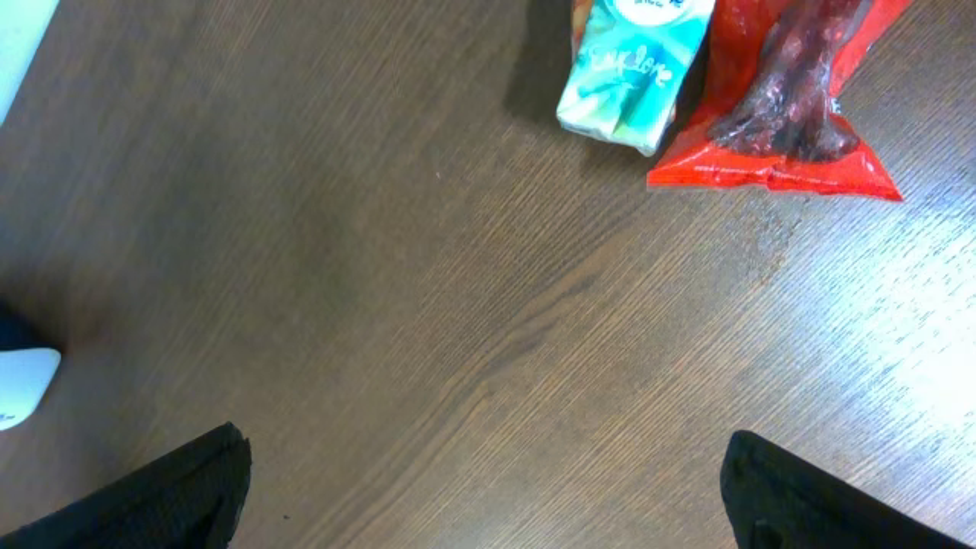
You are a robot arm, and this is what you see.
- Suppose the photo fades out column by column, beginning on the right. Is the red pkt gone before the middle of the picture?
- Yes.
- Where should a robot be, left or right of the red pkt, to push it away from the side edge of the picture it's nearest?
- Right.
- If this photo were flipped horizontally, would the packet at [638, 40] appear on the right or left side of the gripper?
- Left.
